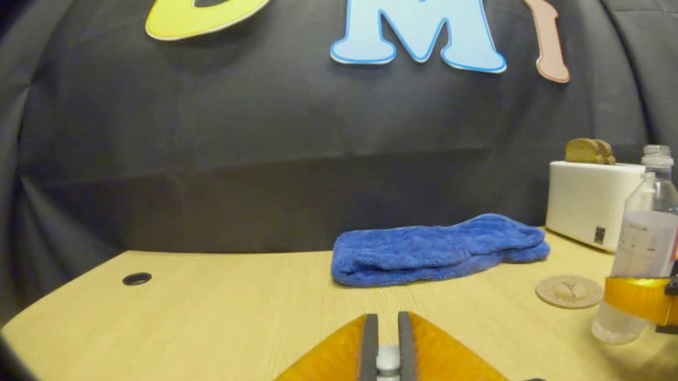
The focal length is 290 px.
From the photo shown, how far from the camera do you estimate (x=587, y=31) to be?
1.552ft

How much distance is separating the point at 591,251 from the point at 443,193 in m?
0.323

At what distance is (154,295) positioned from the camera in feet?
1.117

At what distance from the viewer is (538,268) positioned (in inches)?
13.56

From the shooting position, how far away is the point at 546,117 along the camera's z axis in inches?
20.28

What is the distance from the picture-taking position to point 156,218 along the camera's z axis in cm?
50.5

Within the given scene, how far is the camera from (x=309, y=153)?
0.502 metres

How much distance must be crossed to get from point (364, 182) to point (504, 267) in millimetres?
295

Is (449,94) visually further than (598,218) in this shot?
Yes

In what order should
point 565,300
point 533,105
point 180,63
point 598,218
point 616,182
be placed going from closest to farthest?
1. point 565,300
2. point 616,182
3. point 598,218
4. point 180,63
5. point 533,105

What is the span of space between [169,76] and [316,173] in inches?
14.97

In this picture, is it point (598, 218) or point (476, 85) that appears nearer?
point (598, 218)

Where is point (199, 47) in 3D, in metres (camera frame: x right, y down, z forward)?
(-0.288, -0.316, 0.453)

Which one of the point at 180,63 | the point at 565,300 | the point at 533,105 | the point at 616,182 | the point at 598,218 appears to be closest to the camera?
the point at 565,300

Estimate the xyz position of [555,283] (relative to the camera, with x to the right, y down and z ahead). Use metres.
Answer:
(0.286, 0.144, 0.282)

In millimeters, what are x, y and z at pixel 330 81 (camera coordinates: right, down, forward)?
(-21, -222, 483)

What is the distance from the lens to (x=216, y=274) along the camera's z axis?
1.432 ft

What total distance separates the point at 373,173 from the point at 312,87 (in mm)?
210

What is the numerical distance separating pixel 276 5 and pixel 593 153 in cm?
68.1

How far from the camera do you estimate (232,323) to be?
0.943ft

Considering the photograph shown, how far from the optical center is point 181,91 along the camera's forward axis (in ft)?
1.524

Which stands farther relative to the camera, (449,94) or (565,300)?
(449,94)

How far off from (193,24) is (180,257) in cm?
53.4
